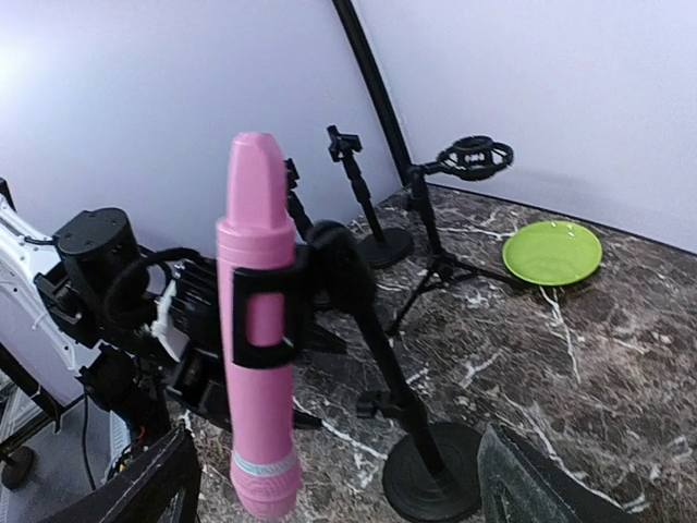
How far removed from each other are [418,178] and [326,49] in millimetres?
493

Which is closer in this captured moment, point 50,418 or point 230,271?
point 230,271

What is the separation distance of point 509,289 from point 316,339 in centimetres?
33.8

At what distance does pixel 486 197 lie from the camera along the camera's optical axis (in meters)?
0.704

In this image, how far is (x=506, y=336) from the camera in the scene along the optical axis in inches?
16.61

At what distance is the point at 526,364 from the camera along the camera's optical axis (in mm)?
377

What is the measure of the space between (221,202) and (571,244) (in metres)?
0.636

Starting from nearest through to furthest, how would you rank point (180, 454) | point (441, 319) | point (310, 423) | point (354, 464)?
point (180, 454) < point (310, 423) < point (354, 464) < point (441, 319)

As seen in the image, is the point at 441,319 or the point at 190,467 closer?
the point at 190,467

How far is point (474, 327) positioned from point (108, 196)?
25.74 inches

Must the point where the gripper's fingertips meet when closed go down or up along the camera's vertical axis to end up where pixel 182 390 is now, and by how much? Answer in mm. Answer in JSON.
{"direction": "down", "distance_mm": 32}

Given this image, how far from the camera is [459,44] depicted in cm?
56.2

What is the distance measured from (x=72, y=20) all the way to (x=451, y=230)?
0.808 m

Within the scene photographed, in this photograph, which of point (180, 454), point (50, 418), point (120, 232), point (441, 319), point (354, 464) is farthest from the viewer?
point (50, 418)

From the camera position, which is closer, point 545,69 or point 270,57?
point 545,69

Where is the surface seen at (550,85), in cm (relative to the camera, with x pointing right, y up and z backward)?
(32.7, 27.3, -46.8)

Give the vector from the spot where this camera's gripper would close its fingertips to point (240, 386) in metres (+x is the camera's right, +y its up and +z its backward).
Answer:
(-0.047, -0.006, -0.072)

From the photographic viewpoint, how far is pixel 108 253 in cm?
21.7

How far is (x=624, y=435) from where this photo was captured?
10.18 inches

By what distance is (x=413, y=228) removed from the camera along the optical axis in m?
0.709

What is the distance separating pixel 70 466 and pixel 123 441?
149 mm

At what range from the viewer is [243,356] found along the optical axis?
15.5cm

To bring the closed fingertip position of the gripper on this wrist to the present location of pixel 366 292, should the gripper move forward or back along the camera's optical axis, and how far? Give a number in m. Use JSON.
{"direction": "forward", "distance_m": 0.082}

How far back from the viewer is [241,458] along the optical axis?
0.186 metres

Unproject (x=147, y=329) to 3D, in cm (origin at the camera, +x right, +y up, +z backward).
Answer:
(-14.5, -5.1, -25.5)

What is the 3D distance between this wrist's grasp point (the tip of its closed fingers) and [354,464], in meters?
0.315

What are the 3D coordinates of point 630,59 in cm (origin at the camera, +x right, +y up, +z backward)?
(38.4, 26.7, -33.5)
